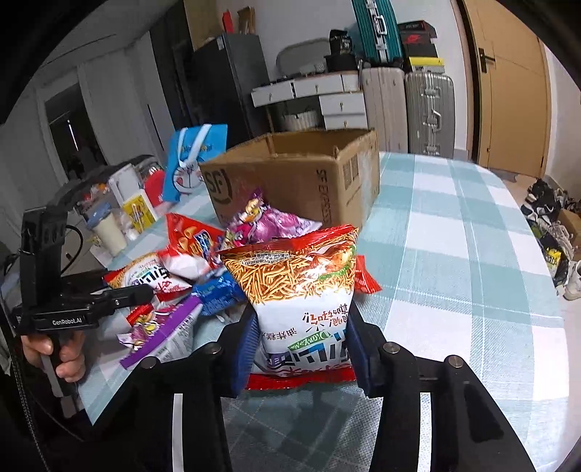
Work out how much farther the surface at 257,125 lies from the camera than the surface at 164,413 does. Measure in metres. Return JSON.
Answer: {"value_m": 2.216}
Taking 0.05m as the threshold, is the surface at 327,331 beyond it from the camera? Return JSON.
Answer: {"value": true}
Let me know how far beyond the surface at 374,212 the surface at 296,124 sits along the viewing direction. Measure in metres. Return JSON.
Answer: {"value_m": 1.749}
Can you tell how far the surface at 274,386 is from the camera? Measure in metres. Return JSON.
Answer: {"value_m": 0.131}
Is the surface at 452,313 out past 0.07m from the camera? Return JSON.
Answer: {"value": true}
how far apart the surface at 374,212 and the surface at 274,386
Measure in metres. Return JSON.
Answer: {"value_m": 0.262}
